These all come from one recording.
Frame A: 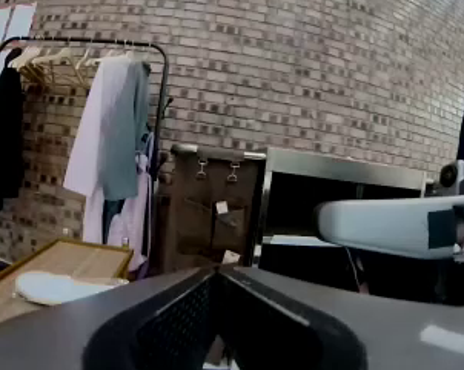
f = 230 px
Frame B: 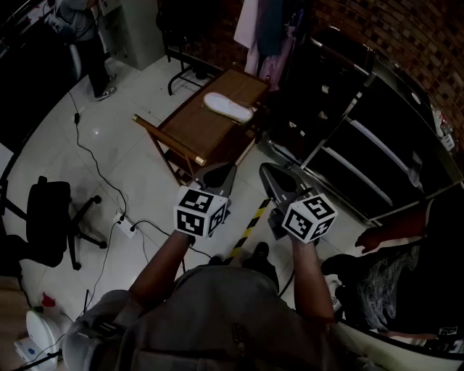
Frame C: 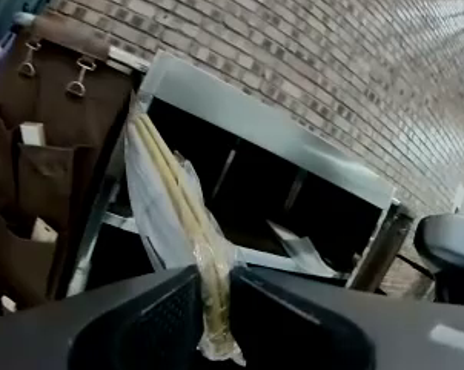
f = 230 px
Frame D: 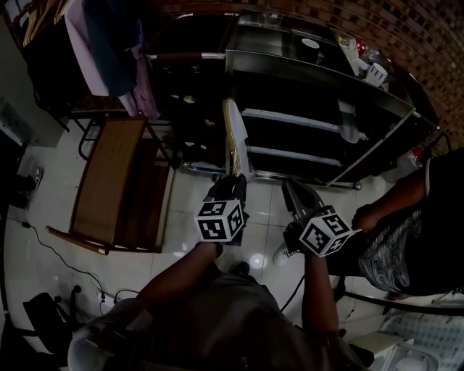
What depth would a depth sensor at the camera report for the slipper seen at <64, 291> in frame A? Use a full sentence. The z-distance from the camera to the slipper seen at <64, 291> in frame A is 44.0cm.
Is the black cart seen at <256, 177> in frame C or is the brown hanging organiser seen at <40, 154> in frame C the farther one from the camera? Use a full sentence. Measured from the camera, the farther of the black cart seen at <256, 177> in frame C and the brown hanging organiser seen at <40, 154> in frame C is the black cart.
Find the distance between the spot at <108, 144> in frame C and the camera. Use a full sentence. The depth of the spot at <108, 144> in frame C is 37.9cm.
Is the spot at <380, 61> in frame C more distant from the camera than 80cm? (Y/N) Y
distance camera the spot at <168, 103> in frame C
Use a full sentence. The camera sees the spot at <168, 103> in frame C at a depth of 37.8cm.
